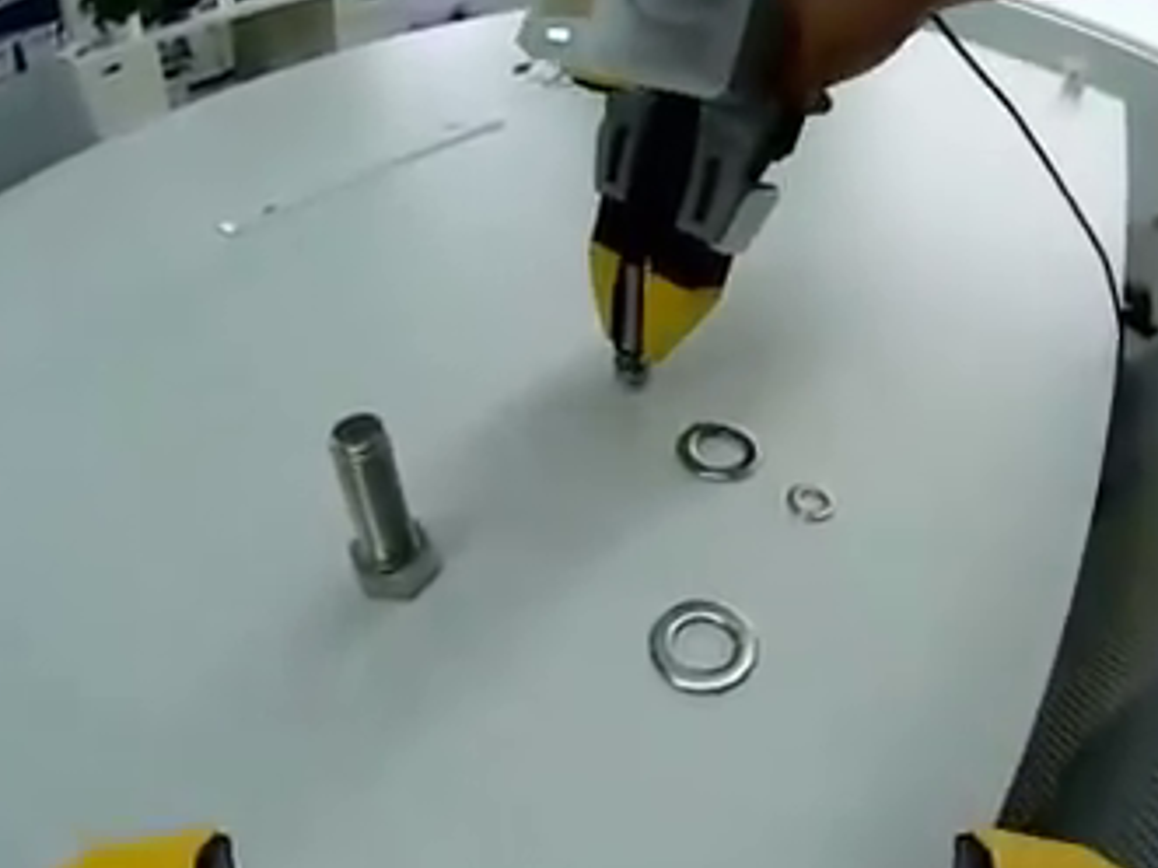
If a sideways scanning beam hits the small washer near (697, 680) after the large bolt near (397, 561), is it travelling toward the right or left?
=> right
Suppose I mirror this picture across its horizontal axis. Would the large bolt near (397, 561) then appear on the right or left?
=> left
